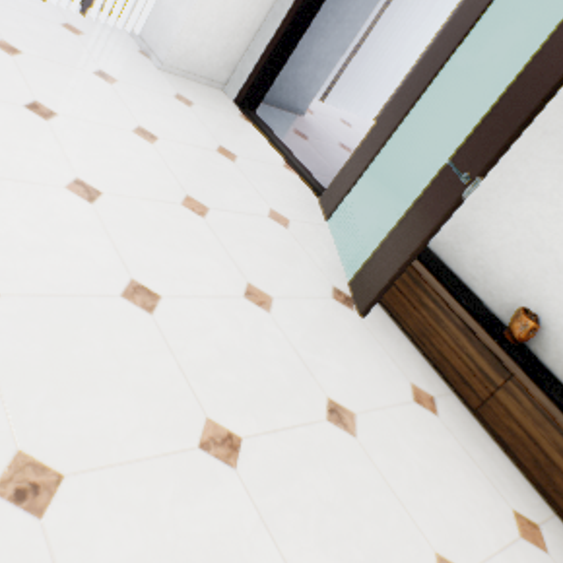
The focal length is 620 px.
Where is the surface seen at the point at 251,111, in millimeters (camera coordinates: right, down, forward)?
(-292, -1625, 5719)

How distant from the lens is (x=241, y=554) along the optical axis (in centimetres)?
209

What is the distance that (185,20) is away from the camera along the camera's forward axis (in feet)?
16.3

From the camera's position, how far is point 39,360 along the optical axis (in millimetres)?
2159

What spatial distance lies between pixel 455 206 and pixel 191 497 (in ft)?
6.89

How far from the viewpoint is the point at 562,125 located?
377 centimetres

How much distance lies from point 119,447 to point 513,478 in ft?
7.29

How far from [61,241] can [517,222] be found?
2749mm

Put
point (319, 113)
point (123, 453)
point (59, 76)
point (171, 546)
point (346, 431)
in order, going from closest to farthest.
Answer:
point (171, 546) < point (123, 453) < point (346, 431) < point (59, 76) < point (319, 113)

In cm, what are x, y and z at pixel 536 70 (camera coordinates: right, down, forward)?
(131, -110, 320)

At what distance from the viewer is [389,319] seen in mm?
4018

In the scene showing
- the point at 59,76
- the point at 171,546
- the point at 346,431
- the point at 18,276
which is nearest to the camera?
the point at 171,546

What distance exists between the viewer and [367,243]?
4.14 metres

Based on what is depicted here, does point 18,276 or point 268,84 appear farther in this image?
point 268,84

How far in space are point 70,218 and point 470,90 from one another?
9.13 feet

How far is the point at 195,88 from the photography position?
210 inches

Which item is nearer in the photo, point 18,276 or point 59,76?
point 18,276

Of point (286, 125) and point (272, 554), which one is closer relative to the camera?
point (272, 554)

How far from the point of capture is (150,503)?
6.62 feet

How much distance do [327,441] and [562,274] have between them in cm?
192

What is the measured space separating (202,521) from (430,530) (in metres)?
1.09

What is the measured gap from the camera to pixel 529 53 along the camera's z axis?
389 centimetres

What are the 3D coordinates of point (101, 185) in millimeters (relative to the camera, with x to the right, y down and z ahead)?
(-967, -525, 3235)
